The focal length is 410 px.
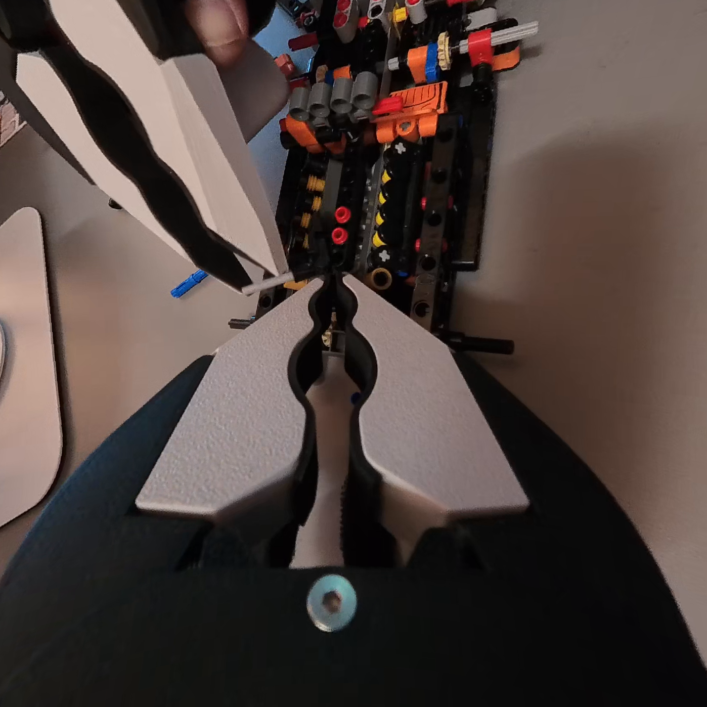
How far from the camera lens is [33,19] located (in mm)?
112

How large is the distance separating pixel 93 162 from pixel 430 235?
117 millimetres

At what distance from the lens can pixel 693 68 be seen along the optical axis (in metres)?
0.138

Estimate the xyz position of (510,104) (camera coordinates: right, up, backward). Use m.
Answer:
(0.063, 0.102, -0.161)

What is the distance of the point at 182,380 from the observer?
8.7 cm

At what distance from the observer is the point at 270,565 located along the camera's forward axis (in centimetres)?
16.6

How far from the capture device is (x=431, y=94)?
5.58 inches

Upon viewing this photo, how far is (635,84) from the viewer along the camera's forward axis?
5.68 inches

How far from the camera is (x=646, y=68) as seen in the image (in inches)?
5.66

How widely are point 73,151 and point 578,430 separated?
19.2 cm

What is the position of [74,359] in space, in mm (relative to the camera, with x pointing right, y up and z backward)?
(-173, -3, -244)

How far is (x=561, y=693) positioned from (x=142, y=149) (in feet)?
0.529

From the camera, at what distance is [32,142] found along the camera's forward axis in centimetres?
32.0

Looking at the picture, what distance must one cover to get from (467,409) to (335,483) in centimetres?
9.6

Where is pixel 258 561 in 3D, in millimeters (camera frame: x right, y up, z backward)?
(-18, -38, -79)

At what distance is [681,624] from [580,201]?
0.435 ft

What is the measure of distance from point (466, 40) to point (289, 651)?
180 millimetres

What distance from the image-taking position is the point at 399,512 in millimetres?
71
